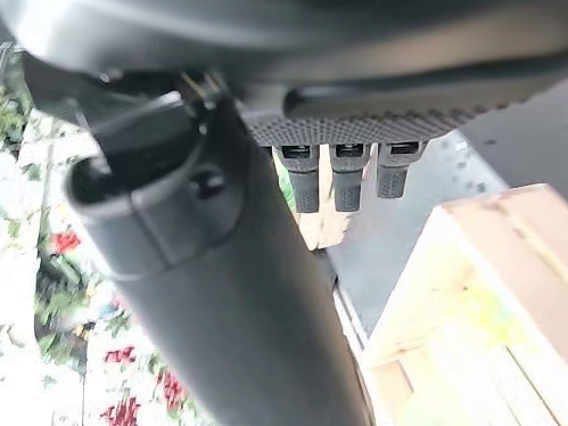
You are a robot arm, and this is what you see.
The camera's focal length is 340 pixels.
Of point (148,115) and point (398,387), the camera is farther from point (398,387).
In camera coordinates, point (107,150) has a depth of 53 mm.
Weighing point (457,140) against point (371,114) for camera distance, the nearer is point (371,114).
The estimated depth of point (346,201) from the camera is 206 mm.
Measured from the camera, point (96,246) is 52 mm away.
